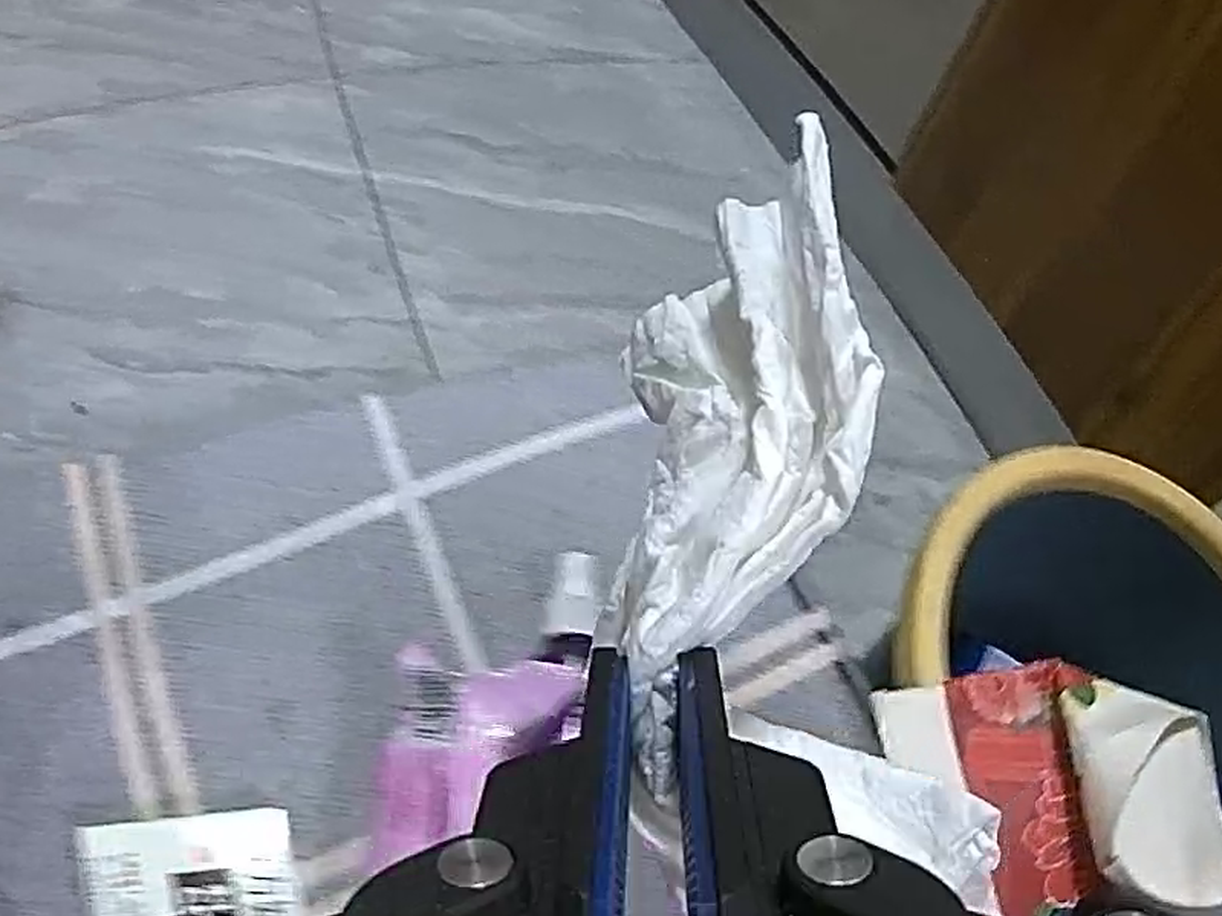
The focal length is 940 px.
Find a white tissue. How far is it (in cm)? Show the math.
Pixel: (756, 370)
Edges: (660, 450), (868, 459)
Apparent size = √((868 − 660)² + (459 − 450)²) = 208 px
Real size ≈ 2.7 cm
Depth = focal length × real size / apparent size = 940 × 2.7 / 208 = 12.2 cm
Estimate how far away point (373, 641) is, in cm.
32.7
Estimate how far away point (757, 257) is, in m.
0.126
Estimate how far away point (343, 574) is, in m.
0.338
